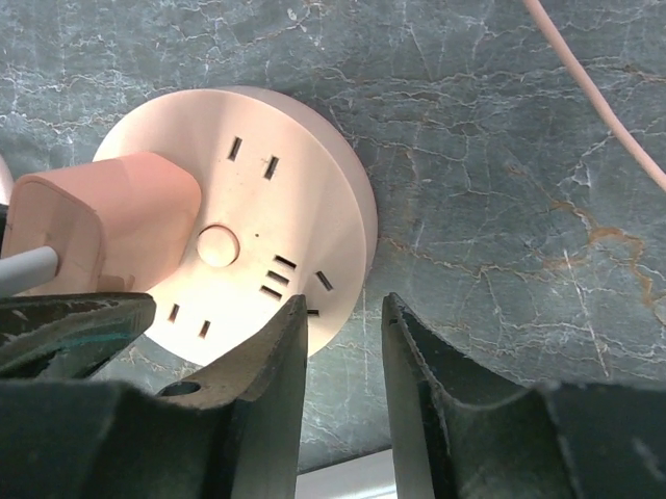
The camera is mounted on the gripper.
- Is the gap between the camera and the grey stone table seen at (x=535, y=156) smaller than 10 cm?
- no
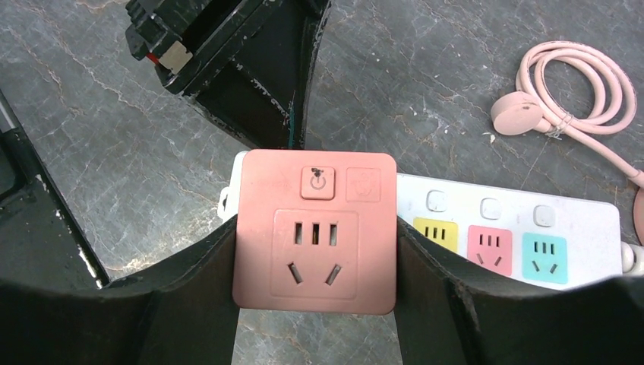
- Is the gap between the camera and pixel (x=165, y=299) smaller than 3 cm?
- no
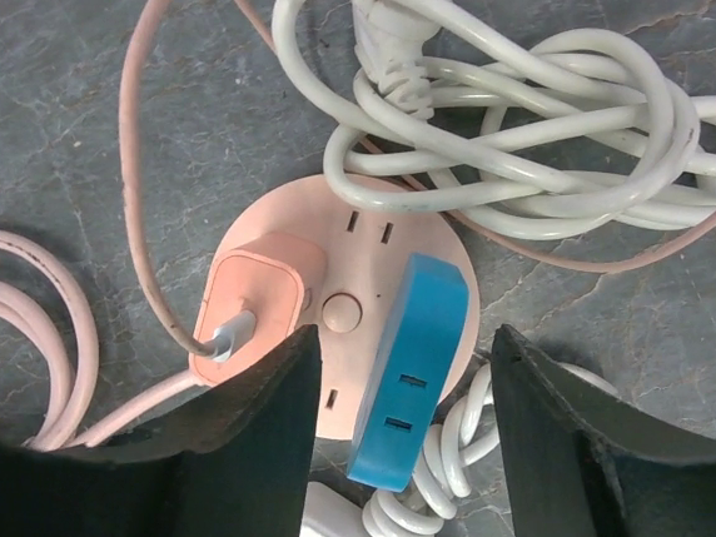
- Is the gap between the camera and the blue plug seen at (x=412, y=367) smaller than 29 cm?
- yes
